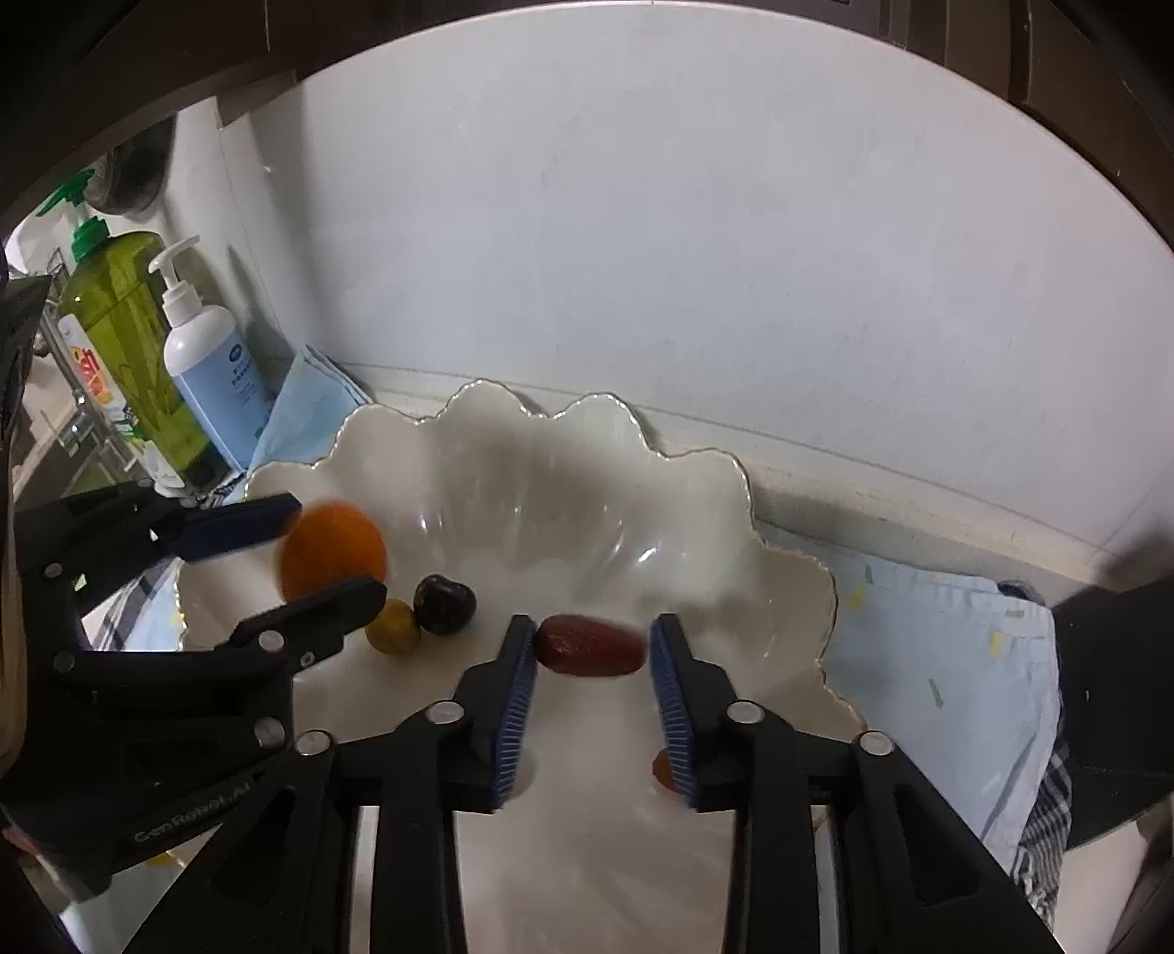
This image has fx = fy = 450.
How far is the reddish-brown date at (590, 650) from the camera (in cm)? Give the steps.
Actual size ≈ 1.6 cm
Opposite edges: (586, 677), (595, 617)
Apparent size = √((595 − 586)² + (677 − 617)²) = 61 px
Distance from the camera = focal length × actual size / apparent size = 450 × 1.6 / 61 = 11.8 cm
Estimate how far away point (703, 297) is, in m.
0.163
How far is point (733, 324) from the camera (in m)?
0.168
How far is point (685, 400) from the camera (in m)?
0.206
